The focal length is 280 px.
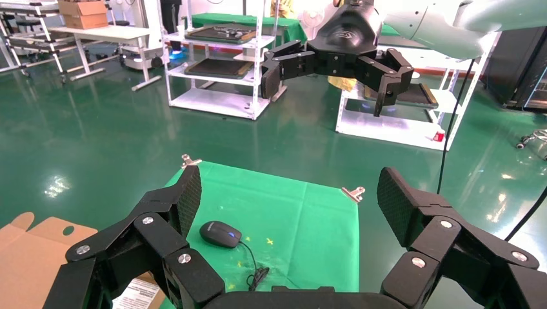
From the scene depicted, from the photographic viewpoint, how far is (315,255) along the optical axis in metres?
0.673

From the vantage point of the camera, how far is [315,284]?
2.000 feet

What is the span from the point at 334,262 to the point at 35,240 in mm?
708

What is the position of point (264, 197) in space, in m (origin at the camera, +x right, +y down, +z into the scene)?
(-0.028, 0.119, 0.834)

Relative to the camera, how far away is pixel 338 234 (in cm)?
73.3

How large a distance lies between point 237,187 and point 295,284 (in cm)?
35.4

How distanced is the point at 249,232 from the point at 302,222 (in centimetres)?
14.6

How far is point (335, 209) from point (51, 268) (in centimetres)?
69.4

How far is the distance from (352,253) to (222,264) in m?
0.311

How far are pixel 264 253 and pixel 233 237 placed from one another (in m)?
0.084

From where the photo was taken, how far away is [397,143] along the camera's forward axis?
243.6cm

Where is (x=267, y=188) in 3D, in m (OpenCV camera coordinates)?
(-0.021, 0.096, 0.868)

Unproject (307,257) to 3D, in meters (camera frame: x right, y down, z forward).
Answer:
(0.079, 0.237, 0.667)

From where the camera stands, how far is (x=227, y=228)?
0.676 metres

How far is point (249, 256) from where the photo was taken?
0.659 metres

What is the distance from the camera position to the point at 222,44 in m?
2.233

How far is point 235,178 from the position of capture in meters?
0.899

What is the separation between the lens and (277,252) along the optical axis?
2.220ft
